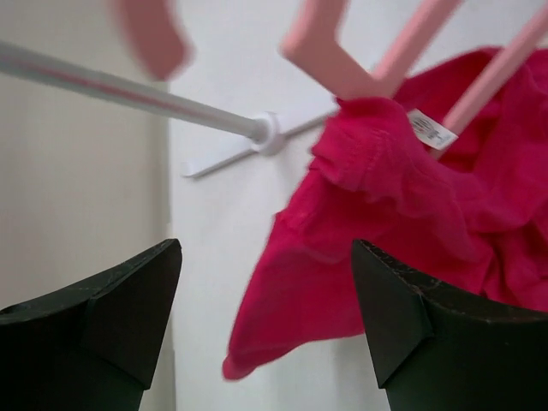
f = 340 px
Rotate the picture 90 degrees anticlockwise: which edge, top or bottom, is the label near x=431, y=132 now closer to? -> top
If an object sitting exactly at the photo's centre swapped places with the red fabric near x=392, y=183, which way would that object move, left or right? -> right
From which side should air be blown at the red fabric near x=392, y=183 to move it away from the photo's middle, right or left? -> left
